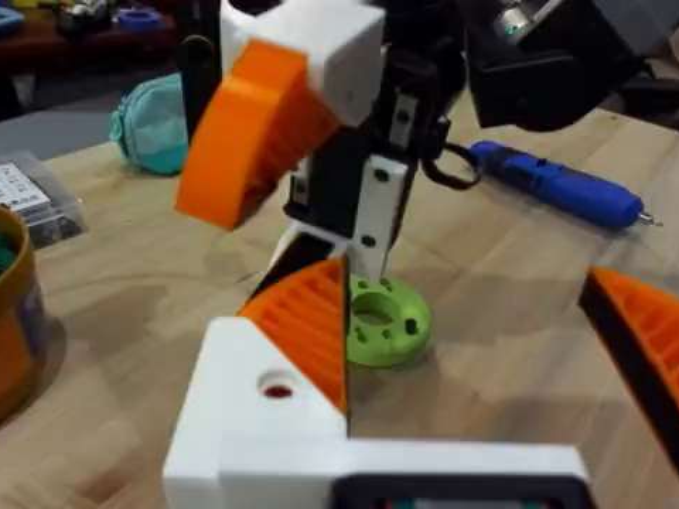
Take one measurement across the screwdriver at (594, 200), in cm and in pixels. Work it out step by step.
Physical size ≈ 19.8 cm
Edge pixels: (473, 157), (661, 224)
Apparent size = √((661 - 473)² + (224 - 157)²) = 200 px
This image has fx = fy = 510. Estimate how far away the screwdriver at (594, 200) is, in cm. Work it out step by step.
Distance from the camera = focal length · physical size / apparent size = 510 · 19.8 / 200 = 50.5 cm
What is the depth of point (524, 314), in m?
0.39
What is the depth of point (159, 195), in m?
0.49
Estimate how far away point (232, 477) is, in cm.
8.6
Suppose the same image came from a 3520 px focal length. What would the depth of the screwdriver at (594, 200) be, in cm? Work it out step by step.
Distance from the camera = focal length · physical size / apparent size = 3520 · 19.8 / 200 = 348.5 cm
